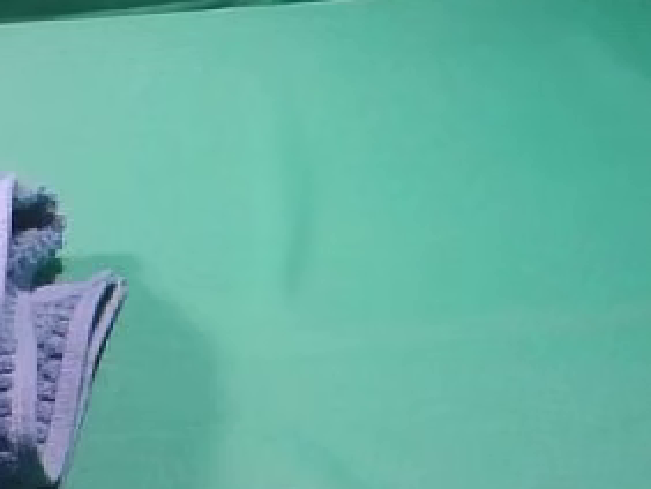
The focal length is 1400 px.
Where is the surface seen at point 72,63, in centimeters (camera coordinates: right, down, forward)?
(-11.9, -8.5, 67.4)

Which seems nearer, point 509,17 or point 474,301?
point 474,301

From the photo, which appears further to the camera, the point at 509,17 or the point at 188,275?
the point at 509,17

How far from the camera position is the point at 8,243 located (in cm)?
42.9

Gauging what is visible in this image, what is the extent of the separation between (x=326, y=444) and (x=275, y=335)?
6.3 centimetres

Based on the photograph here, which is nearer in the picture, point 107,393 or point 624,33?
point 107,393

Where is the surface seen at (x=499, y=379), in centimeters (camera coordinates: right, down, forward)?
(5.3, 4.1, 42.5)

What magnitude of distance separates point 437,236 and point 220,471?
152 millimetres

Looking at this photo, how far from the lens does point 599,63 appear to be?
2.110 feet

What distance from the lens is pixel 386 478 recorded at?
15.17 inches

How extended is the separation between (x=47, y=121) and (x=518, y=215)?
0.720 ft

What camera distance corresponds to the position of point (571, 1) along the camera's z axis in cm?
71.1

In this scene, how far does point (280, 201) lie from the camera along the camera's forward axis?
54.0 cm

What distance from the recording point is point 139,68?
0.664 metres

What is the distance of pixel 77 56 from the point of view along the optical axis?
0.680m

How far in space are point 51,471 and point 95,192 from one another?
0.207 metres

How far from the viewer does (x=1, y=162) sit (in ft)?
1.919

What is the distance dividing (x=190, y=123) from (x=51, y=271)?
0.129m

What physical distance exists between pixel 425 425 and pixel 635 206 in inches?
6.16

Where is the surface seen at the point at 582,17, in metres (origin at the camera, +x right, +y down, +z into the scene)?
(0.124, -0.109, 0.694)

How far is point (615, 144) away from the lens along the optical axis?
1.861ft
